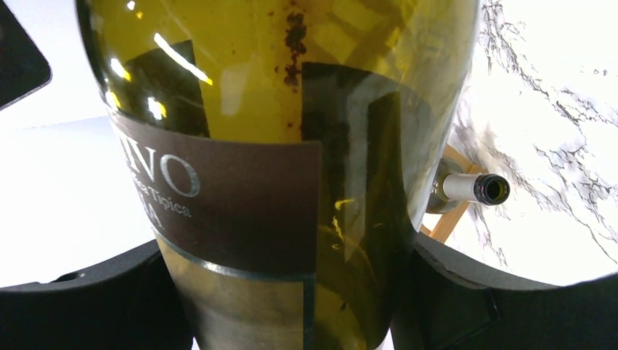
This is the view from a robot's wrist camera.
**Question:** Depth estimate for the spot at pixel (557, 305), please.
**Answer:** 4.5 cm.

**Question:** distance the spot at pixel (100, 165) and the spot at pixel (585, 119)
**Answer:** 85.8 cm.

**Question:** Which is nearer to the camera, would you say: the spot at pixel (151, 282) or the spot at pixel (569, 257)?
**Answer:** The spot at pixel (151, 282).

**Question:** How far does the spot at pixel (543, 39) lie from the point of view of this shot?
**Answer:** 29.4 cm.

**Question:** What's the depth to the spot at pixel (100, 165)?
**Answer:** 72.6 cm.

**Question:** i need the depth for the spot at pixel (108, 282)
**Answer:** 7.0 cm.

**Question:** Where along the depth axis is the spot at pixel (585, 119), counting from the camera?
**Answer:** 26.8 cm.

